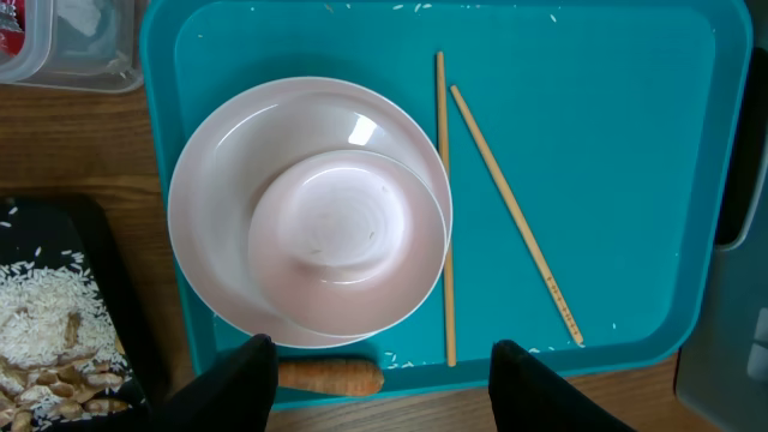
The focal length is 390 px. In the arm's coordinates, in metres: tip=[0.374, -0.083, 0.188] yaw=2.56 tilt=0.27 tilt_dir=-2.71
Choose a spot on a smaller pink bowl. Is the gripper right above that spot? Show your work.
Smaller pink bowl: pixel (342, 241)
Spot straight below the gripper: (346, 204)
Gap right in the picture ≈ -0.003 m
Gap up in the picture ≈ -0.027 m
Picture right, in the arm's axes = (cos(yaw), sin(yaw)) = (cos(2.56), sin(2.56)) = (-0.836, 0.549)
Picture up, in the arm's axes = (-sin(yaw), cos(yaw)) = (-0.549, -0.836)
Move = gap right × picture right + gap up × picture up = -0.003 × (-0.836, 0.549) + (-0.027) × (-0.549, -0.836) = (0.017, 0.021) m
New position = tip + move = (0.374, -0.083) + (0.017, 0.021) = (0.391, -0.062) m
Length of the move = √(0.017² + 0.021²) = 0.027 m
Lined up (within 0.02 m)? 0.027 ≥ 0.02, so no
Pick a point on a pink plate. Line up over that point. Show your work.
Pink plate: pixel (210, 216)
Spot straight below the gripper: (346, 204)
Gap right in the picture ≈ -0.090 m
Gap up in the picture ≈ -0.004 m
Picture right, in the arm's axes = (cos(yaw), sin(yaw)) = (cos(2.56), sin(2.56)) = (-0.836, 0.549)
Picture up, in the arm's axes = (-sin(yaw), cos(yaw)) = (-0.549, -0.836)
Move = gap right × picture right + gap up × picture up = -0.090 × (-0.836, 0.549) + (-0.004) × (-0.549, -0.836) = (0.077, -0.046) m
New position = tip + move = (0.374, -0.083) + (0.077, -0.046) = (0.451, -0.129) m
Length of the move = √(0.077² + (-0.046)²) = 0.090 m
Already lined up (within 0.02 m)? 0.090 ≥ 0.02, so no
